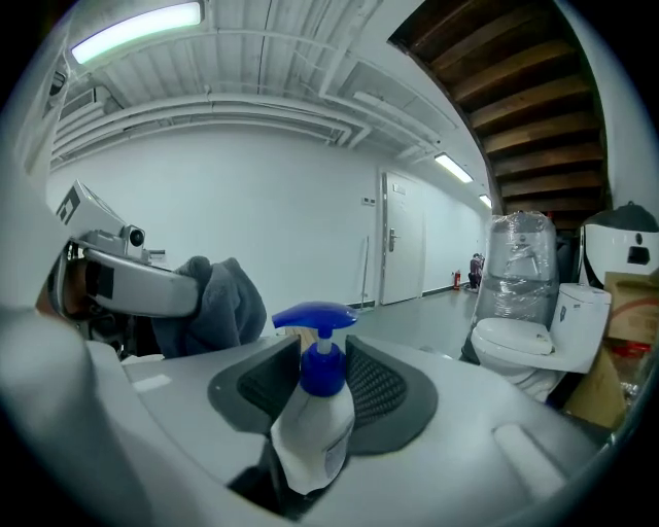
Operator: distance the surface at 337,175 and the surface at 188,279
Robot: 2.09 m.
Operator: distance the surface at 336,222 and the surface at 322,274
Robot: 0.64 m.
Operator: distance the surface at 401,229 and the surface at 335,372
Robot: 2.46 m.
Operator: What's the camera's distance to the surface at 337,175?
Robot: 1.84 m.
Operator: What's the distance from my viewpoint to the surface at 188,279?
Robot: 0.07 m.
Operator: Which is at less depth: the surface at 401,229 or the surface at 335,372?
Robot: The surface at 335,372.
Operator: Tell me the distance from the viewpoint to the surface at 336,222.
Robot: 1.86 m.
